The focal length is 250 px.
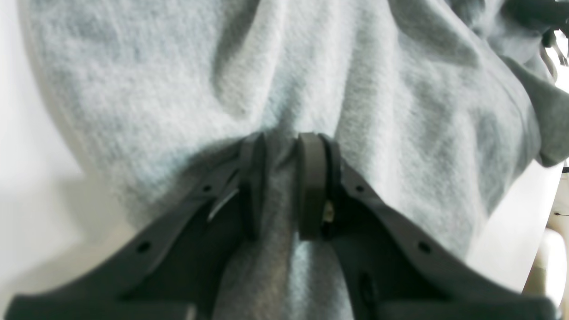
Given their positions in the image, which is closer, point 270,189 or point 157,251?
point 157,251

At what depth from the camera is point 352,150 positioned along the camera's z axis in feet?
0.384

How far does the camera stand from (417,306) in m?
0.043

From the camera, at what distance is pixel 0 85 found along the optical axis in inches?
3.04

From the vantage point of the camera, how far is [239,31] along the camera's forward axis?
113 mm

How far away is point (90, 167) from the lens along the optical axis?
0.088 m

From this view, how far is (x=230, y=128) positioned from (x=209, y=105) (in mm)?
14

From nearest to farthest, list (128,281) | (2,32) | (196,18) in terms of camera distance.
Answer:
(128,281) < (2,32) < (196,18)

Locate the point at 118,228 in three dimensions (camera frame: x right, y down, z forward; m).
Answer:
(-0.058, 0.024, 0.088)

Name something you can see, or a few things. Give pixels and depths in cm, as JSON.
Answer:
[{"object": "t-shirt", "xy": [355, 65], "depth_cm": 13.0}]

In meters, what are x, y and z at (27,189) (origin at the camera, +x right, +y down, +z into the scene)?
(-0.081, 0.009, 0.079)

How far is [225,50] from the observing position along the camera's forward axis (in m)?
0.111

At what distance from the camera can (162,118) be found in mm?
96

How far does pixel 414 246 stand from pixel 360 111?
7.7cm

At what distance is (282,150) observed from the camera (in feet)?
0.351

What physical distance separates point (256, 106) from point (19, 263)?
0.304 feet

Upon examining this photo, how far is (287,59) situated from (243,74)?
2.3cm

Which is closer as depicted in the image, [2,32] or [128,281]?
[128,281]
